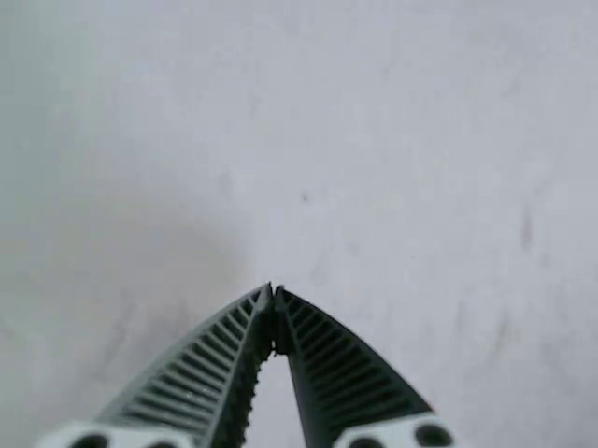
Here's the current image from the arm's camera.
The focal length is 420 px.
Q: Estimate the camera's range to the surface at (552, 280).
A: Approx. 6.4 in
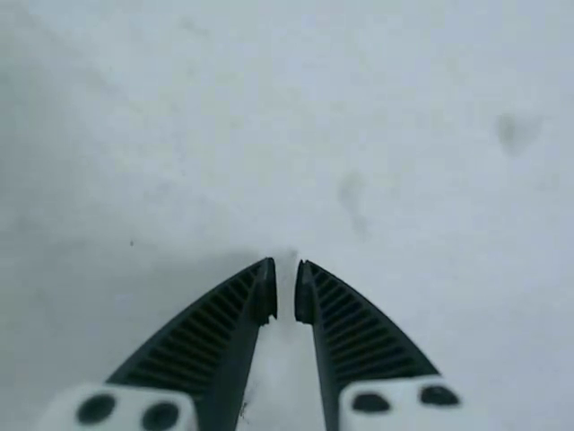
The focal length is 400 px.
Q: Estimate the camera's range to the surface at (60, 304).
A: Approx. 5.1 in
